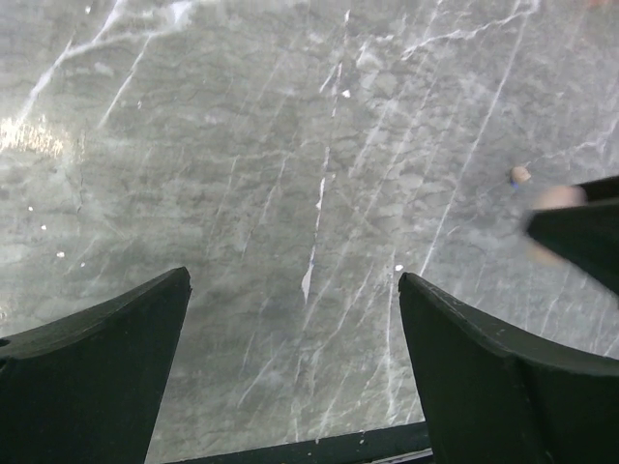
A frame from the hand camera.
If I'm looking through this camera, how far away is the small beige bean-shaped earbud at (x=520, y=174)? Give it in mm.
Approx. 378 mm.
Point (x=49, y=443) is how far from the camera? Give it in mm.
Approx. 73 mm.
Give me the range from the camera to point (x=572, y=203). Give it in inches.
Approx. 10.1 in.
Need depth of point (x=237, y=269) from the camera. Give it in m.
Approx. 0.240 m.
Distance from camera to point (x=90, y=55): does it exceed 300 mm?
No.
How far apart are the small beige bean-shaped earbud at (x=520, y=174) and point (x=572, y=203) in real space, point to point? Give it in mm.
Approx. 131 mm.
